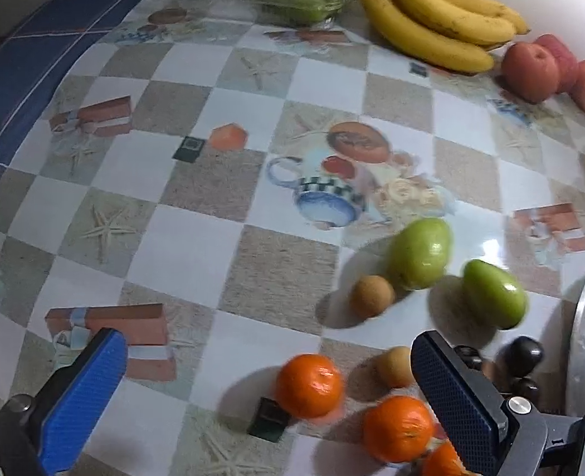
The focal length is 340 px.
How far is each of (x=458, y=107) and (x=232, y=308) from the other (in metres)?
0.28

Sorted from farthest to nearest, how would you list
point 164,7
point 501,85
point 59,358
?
point 164,7, point 501,85, point 59,358

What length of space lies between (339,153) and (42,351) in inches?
10.53

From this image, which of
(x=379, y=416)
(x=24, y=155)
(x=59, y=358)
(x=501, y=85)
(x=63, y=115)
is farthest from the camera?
(x=501, y=85)

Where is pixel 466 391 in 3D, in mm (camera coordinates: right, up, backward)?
(48, -41, -78)

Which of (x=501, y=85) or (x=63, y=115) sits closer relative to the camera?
(x=63, y=115)

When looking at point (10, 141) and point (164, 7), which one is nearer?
point (10, 141)

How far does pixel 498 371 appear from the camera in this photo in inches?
7.76

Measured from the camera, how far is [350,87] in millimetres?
291

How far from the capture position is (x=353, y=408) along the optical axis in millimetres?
186

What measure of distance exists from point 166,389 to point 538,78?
0.45 m

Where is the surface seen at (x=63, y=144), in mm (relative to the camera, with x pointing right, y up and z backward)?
(-208, 86, -255)

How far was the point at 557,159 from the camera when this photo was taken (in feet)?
0.92

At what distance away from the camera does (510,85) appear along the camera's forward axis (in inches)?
12.41

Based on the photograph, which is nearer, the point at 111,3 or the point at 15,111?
the point at 15,111

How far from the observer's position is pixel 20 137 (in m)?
0.26

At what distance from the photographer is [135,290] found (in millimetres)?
208

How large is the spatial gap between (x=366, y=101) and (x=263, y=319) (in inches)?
8.17

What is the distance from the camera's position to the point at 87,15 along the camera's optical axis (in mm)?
359

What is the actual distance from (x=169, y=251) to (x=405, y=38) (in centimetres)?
31.1

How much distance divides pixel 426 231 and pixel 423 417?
0.358ft

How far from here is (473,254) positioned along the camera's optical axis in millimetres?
232

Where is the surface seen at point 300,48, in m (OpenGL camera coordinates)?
(0.011, 0.193, -0.312)
